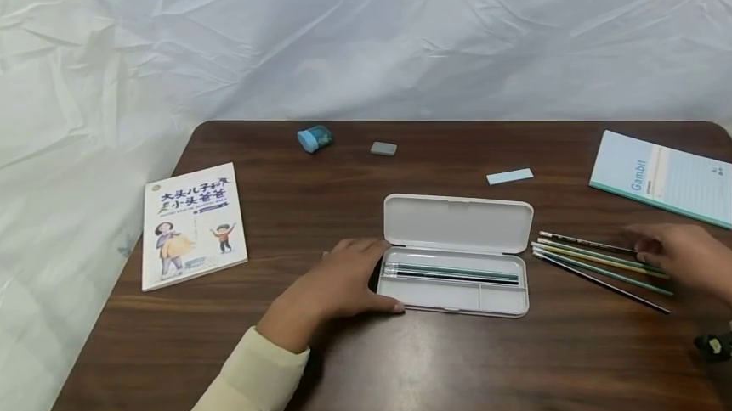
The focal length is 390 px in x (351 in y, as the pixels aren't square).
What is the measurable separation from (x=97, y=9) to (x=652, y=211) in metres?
0.844

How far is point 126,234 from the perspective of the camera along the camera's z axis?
0.678 m

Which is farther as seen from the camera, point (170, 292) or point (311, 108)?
point (311, 108)

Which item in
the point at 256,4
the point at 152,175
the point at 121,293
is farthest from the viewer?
the point at 152,175

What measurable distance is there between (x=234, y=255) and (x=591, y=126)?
657 millimetres

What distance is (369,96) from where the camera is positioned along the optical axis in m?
0.680

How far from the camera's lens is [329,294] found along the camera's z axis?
452 mm

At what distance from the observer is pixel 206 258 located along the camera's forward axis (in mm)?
620

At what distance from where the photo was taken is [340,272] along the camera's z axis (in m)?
0.473

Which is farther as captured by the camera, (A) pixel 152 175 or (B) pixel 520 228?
(A) pixel 152 175

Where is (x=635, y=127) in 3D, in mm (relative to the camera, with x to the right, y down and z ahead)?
(496, -158, 668)

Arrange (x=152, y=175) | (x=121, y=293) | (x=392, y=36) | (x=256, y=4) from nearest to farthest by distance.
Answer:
(x=256, y=4), (x=392, y=36), (x=121, y=293), (x=152, y=175)

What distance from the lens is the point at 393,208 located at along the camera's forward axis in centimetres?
55.4

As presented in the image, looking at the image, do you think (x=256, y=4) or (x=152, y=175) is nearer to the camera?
(x=256, y=4)

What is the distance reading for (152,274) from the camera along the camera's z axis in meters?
0.615

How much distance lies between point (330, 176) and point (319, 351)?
301 mm

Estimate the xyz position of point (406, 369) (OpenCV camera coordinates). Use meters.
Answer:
(0.052, 0.223, 0.513)

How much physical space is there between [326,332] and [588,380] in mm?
328

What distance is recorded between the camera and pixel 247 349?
1.392ft

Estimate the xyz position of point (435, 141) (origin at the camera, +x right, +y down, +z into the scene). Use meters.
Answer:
(0.128, -0.130, 0.710)

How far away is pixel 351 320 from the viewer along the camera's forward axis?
21.71 inches

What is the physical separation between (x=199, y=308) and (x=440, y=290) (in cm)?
33.2

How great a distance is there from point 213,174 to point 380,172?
288 mm
